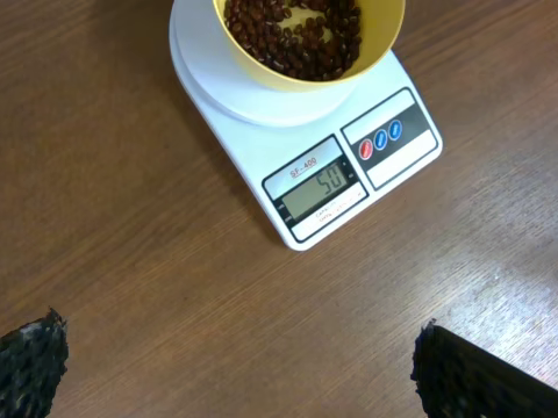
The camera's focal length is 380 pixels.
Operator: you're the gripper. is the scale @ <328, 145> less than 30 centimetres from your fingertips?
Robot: yes
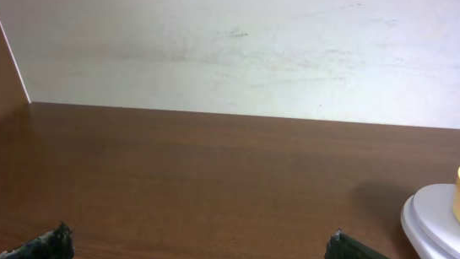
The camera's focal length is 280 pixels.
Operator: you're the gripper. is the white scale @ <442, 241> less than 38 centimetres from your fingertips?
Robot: yes
